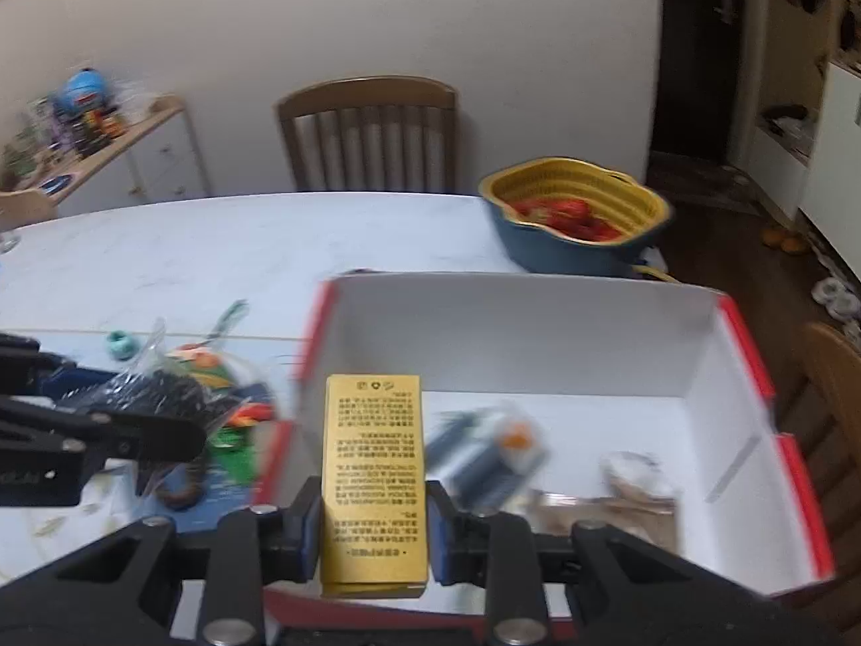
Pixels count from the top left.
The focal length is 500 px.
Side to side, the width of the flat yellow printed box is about 27 mm.
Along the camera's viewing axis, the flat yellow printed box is 132 mm out.
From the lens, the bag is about 180 mm away.
